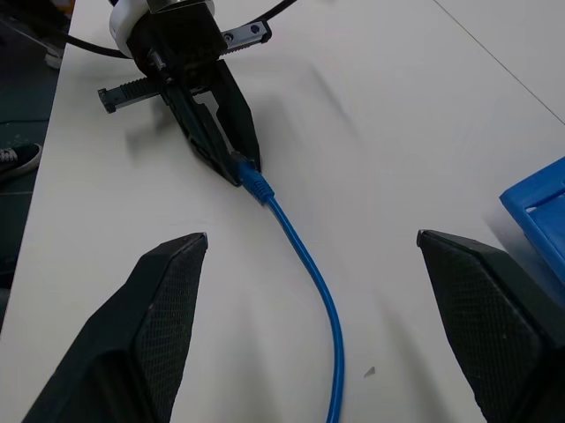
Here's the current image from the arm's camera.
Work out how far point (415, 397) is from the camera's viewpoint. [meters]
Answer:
0.159 m
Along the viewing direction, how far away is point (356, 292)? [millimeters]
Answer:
186 mm
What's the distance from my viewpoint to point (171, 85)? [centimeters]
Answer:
20.3 cm
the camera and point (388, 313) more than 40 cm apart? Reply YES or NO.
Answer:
NO
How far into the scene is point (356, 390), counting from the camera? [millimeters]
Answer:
161 mm
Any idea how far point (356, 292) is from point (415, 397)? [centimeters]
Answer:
5.6 cm
